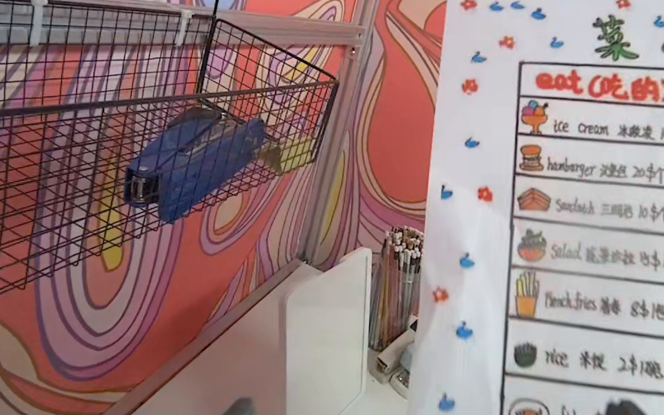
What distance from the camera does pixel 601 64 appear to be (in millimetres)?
168

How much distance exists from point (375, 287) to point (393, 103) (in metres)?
0.323

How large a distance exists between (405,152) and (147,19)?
55.0 cm

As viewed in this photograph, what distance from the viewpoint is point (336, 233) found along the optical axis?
101.4 centimetres

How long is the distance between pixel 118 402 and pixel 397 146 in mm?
559

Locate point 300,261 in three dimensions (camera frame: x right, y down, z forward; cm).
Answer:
(-5.2, 10.3, 103.1)

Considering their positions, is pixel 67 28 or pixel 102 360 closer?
pixel 67 28

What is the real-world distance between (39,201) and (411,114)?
1.898 ft

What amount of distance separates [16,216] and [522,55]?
45.5cm

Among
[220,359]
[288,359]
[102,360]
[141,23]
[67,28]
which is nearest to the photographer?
[67,28]

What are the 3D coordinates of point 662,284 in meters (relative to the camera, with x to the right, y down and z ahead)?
(0.129, 0.029, 0.162)

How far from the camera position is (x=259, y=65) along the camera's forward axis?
0.675 m

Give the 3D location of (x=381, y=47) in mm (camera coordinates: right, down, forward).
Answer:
(98, -283, 853)

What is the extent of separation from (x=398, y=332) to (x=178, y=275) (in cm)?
35.1

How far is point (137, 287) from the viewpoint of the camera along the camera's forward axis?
0.652m

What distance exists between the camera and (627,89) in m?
0.165

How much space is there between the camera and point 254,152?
1.413ft

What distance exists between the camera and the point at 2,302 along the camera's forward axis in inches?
19.59

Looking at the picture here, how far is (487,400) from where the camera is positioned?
0.185m

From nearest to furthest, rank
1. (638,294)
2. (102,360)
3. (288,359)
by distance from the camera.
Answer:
(638,294) → (288,359) → (102,360)

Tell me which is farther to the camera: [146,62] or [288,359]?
[288,359]

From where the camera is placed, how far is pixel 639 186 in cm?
16.4

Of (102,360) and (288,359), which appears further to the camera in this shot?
(102,360)
